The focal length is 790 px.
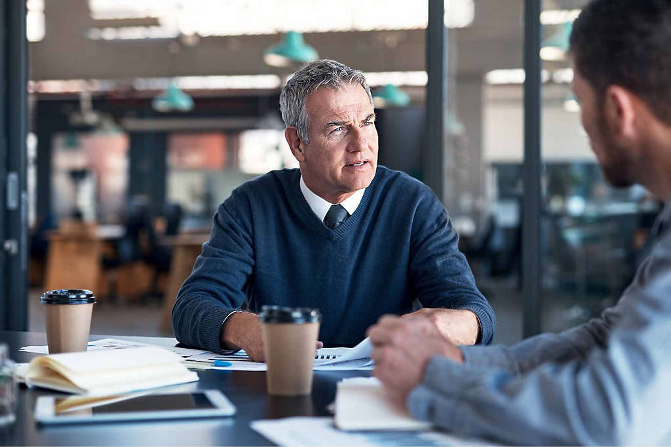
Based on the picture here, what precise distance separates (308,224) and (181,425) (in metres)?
1.09

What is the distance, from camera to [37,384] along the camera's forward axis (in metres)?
1.17

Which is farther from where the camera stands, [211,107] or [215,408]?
[211,107]

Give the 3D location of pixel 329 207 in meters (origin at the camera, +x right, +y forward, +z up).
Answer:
(-0.01, 2.04, 0.04)

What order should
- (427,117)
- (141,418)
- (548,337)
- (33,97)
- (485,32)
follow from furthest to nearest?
(33,97) → (485,32) → (427,117) → (548,337) → (141,418)

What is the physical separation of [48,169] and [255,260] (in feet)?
41.8

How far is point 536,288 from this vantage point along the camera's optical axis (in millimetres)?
3176

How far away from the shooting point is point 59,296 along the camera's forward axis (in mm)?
1365

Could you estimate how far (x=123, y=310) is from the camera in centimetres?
894

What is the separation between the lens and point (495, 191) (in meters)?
12.1

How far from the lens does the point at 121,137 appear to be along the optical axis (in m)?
14.0

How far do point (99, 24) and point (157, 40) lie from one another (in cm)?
77

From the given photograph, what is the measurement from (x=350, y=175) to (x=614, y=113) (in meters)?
1.01

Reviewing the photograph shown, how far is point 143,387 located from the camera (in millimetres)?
1147

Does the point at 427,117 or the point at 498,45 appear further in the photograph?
the point at 498,45

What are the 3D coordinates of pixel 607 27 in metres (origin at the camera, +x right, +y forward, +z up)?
(0.35, 1.01, 0.25)

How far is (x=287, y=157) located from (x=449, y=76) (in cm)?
296

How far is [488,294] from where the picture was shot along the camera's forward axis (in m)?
9.33

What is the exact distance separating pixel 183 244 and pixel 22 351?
5825 mm

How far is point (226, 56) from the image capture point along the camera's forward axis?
1145 cm

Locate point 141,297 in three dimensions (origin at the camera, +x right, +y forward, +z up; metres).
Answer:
(-2.39, 9.74, -0.91)

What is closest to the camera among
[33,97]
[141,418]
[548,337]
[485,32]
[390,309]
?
[141,418]

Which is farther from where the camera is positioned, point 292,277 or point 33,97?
point 33,97
